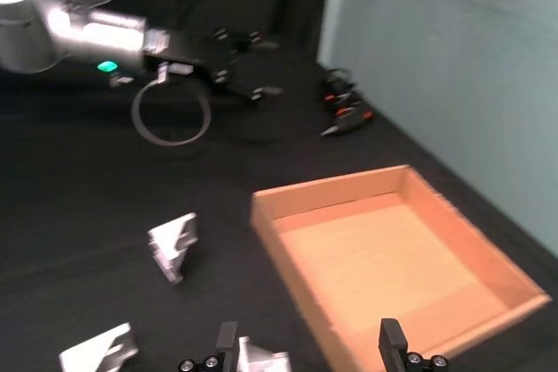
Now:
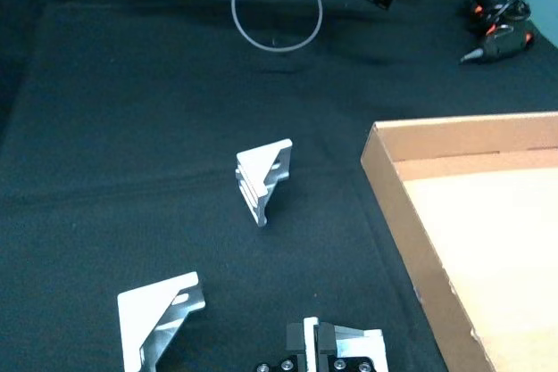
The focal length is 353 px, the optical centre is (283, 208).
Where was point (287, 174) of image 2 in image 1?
[196, 239]
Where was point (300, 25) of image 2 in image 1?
[194, 119]
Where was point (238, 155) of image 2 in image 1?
[151, 231]
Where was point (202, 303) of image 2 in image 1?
[134, 350]
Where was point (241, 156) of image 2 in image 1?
[153, 231]
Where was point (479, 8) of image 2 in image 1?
[330, 96]
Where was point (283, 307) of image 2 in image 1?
[201, 342]
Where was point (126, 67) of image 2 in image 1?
[43, 168]
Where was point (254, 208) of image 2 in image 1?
[169, 269]
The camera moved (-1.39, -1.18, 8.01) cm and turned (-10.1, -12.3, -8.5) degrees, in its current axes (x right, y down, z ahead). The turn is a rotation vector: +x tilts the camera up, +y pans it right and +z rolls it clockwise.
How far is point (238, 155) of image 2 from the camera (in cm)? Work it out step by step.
Same point in image 1: (151, 231)
Lens distortion: small
With the camera's turn undone = (151, 231) rotated by (10.1, 12.3, 8.5) degrees = (234, 156)
Shift in x = 234 − 238 = -4 px, too small to triangulate
Estimated depth ≈ 23.2 cm
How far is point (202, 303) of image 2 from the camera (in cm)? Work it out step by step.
Same point in image 1: (134, 350)
Lens distortion: small
With the camera's turn undone = (134, 350) rotated by (10.1, 12.3, 8.5) degrees = (209, 260)
Shift in y = 260 − 303 = -43 px
Pixels from centre = 260 − 208 = 52 px
Depth = (focal length × move down − pixels from centre × move ahead) ÷ shift = (353 × (-1.18) − 52 × 8.01) ÷ (-43) = (-416.54 − 416.52) ÷ (-43) = -833.06 ÷ (-43) = 19.4 cm
